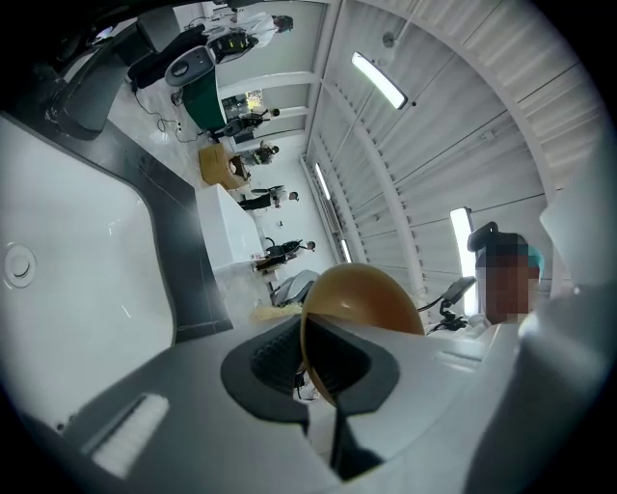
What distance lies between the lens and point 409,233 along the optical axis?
2012 millimetres

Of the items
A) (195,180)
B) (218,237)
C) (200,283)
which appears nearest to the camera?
(200,283)

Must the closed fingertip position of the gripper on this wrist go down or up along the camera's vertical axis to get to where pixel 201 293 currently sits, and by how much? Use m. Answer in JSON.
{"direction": "down", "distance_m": 0.069}

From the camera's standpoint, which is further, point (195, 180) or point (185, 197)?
point (195, 180)

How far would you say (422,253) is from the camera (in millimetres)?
1907

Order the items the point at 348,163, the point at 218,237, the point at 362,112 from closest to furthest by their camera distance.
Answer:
the point at 218,237 → the point at 362,112 → the point at 348,163

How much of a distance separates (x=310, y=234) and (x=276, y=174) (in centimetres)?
216.0

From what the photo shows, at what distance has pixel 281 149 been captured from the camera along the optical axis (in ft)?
13.121

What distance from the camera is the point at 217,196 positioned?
1104mm

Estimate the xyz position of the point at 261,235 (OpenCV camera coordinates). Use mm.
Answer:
(-1192, -196, 3912)

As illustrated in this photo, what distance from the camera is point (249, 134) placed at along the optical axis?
323.2cm

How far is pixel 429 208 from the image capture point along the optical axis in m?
1.590

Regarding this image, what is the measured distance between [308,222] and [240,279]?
248.1cm

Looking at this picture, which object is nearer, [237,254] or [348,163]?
[237,254]

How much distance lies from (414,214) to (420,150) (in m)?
0.925

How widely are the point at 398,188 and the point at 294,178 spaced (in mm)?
3113

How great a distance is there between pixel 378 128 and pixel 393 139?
15.13 inches

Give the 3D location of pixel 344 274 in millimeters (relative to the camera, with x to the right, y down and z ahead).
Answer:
(37, 30, 133)

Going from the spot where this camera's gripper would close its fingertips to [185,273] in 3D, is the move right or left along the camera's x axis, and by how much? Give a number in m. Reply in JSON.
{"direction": "left", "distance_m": 0.276}

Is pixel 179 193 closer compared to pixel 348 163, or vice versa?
pixel 179 193

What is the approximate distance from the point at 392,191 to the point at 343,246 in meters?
2.175

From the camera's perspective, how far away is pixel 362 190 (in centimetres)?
289.1

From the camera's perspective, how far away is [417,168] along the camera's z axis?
1541mm

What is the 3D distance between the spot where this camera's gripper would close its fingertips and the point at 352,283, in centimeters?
4.9

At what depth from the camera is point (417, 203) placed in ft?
5.747

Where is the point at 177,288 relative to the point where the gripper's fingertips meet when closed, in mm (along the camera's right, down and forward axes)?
(-265, 40, 123)

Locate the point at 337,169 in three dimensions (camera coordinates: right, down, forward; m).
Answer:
(0.865, -1.947, 3.565)
